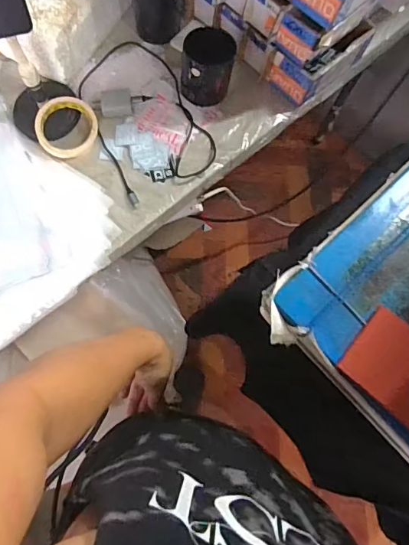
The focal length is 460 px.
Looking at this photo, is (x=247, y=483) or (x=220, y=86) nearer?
(x=247, y=483)

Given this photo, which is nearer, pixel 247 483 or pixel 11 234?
pixel 247 483

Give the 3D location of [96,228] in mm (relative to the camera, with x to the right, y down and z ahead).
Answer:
(-160, -66, 666)

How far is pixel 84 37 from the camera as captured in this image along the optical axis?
27.86 inches

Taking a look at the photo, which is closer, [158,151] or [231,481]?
[231,481]

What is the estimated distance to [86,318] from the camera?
3.266 feet

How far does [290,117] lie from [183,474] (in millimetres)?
597

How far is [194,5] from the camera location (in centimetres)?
76.0

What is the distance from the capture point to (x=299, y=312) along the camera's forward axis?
0.473m

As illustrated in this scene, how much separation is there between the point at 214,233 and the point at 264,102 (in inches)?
30.26

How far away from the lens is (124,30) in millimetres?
777

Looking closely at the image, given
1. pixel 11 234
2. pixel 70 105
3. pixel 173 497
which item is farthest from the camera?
pixel 70 105

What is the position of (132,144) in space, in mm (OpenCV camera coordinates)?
(-119, -210, 720)

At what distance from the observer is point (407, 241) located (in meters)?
0.501

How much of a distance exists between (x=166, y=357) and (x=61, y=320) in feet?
1.470

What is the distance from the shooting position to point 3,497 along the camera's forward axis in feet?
0.850

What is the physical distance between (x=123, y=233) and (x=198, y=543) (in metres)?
0.475

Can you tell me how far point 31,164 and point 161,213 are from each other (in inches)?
8.72

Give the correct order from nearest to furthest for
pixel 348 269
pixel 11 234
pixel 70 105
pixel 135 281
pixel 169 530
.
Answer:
pixel 169 530 → pixel 348 269 → pixel 11 234 → pixel 70 105 → pixel 135 281

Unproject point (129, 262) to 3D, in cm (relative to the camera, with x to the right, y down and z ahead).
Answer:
(-18.5, -2.6, 110.7)

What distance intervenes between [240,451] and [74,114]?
21.77 inches

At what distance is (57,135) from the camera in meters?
0.705

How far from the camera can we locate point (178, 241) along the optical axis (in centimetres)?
146.5
